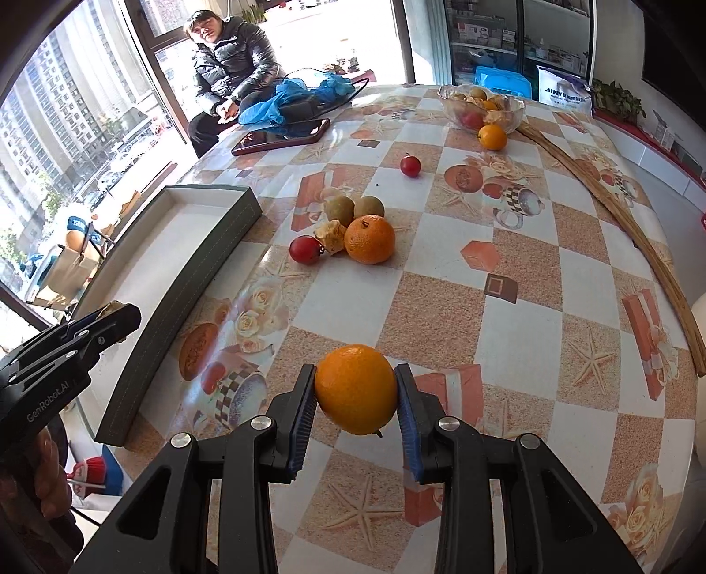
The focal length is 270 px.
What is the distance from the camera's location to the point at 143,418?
171 millimetres

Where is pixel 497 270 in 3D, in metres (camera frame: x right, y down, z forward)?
(0.106, -0.024, 0.185)

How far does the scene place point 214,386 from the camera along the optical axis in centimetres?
17.7

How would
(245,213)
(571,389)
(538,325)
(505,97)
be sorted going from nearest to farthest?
1. (571,389)
2. (538,325)
3. (245,213)
4. (505,97)

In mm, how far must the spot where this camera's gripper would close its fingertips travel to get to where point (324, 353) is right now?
53

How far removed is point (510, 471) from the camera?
2.36 inches

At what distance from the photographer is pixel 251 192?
0.794 feet

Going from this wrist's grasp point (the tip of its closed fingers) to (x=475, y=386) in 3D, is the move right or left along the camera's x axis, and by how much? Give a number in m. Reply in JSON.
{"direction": "right", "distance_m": 0.071}

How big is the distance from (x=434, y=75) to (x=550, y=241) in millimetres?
1460

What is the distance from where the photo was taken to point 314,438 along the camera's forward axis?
0.491ft

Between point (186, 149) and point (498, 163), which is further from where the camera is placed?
point (186, 149)

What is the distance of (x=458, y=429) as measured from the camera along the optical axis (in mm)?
72

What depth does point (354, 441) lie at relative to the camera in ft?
0.478

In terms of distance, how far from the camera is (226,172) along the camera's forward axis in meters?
0.349

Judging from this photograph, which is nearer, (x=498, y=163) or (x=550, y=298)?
(x=550, y=298)

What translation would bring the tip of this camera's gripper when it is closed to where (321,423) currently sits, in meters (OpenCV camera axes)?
(-0.022, 0.038, 0.025)

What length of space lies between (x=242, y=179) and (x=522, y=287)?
1.153 ft

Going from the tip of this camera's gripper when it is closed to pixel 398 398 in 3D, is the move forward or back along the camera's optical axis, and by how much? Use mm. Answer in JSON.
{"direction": "back", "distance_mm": 26}

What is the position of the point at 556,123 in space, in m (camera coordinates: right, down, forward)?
(0.346, -0.308, 0.297)

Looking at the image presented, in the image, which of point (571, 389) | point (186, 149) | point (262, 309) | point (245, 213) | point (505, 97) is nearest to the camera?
point (571, 389)

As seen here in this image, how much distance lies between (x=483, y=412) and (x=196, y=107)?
1.789 m

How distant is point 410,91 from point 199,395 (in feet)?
1.899

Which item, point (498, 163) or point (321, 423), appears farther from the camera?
point (498, 163)

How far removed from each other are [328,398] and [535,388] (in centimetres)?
13.1

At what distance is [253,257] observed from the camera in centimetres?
23.6

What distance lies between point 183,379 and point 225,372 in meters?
0.046

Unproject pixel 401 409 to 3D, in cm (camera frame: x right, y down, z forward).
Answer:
(1.7, 4.0, 9.5)
